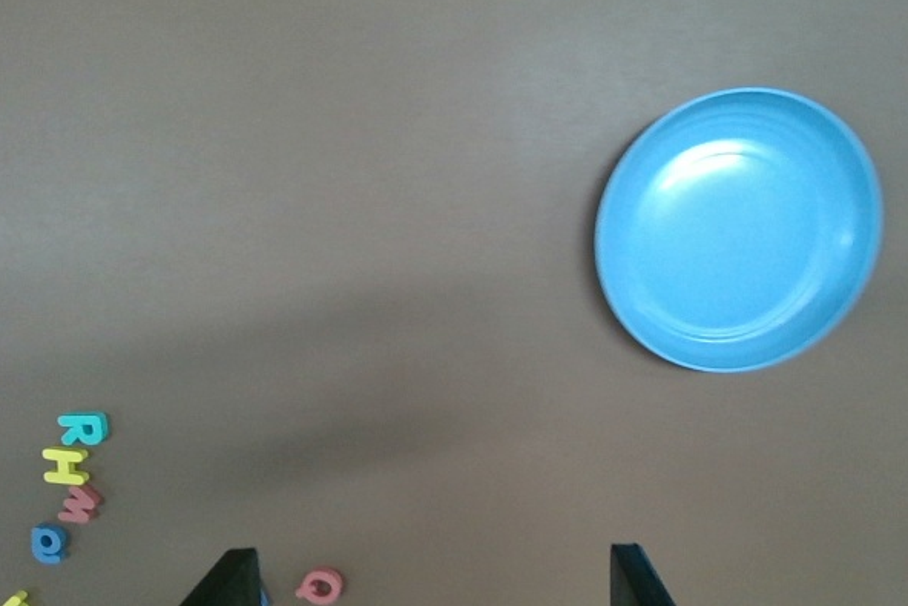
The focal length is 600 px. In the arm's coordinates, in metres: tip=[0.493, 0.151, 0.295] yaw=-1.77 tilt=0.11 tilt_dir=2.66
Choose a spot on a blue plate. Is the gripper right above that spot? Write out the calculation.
Blue plate: at (738, 230)
Going straight down, the gripper lands at: (469, 328)
Offset right in the image ~ 0.199 m
Offset up in the image ~ 0.072 m
Image right, in the arm's axes = (cos(yaw), sin(yaw)) = (cos(-1.77), sin(-1.77)) = (-0.198, -0.980)
Image up, in the arm's axes = (-sin(yaw), cos(yaw)) = (0.980, -0.198)
Move = offset right * image right + offset up * image up = 0.199 * (-0.198, -0.980) + 0.072 * (0.980, -0.198) = (0.031, -0.209) m
Target = tip + move = (0.493, 0.151) + (0.031, -0.209) = (0.524, -0.058) m
Distance to move = sqrt(0.031**2 + (-0.209)**2) = 0.211 m
Lined up (within 0.02 m)? 0.211 >= 0.02, so no
